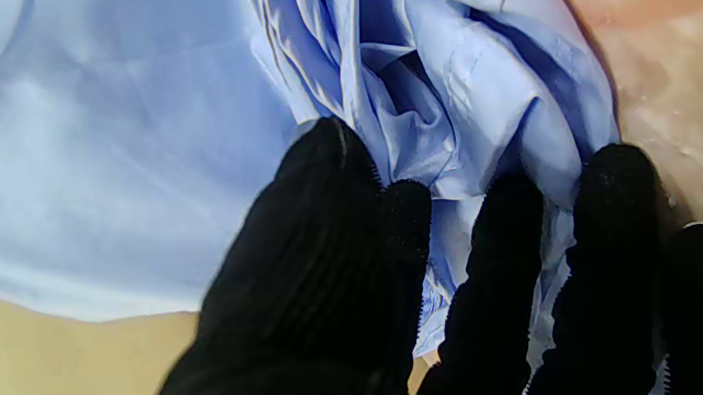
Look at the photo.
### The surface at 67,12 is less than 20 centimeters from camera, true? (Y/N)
Y

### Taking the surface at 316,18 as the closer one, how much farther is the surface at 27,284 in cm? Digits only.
6.0

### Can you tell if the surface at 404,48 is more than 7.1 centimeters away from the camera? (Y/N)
Y

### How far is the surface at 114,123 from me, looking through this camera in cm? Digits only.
17.7

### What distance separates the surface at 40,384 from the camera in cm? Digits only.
48.4

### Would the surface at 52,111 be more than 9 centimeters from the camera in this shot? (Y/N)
Y

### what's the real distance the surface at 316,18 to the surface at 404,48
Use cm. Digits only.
2.6

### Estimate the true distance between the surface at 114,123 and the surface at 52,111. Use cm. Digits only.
1.8

